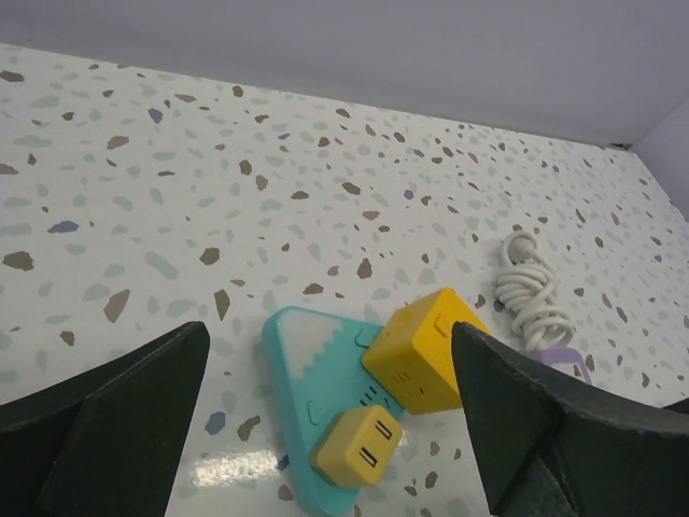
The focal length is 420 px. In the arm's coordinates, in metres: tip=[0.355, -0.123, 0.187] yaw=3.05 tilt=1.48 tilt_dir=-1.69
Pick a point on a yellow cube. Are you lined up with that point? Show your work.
Yellow cube: pixel (407, 358)
Going straight down, the gripper lands at: (255, 445)
Offset right in the picture ≈ 0.077 m
Offset up in the picture ≈ 0.039 m
Picture right, in the arm's axes = (cos(yaw), sin(yaw)) = (cos(3.05), sin(3.05)) = (-0.996, 0.091)
Picture up, in the arm's axes = (-sin(yaw), cos(yaw)) = (-0.091, -0.996)
Move = offset right × picture right + offset up × picture up = 0.077 × (-0.996, 0.091) + 0.039 × (-0.091, -0.996) = (-0.080, -0.032) m
Goal = tip + move = (0.355, -0.123) + (-0.080, -0.032) = (0.275, -0.155) m
Distance to move = √((-0.080)² + (-0.032)²) = 0.086 m
Lined up (within 0.02 m)? 0.086 ≥ 0.02, so no
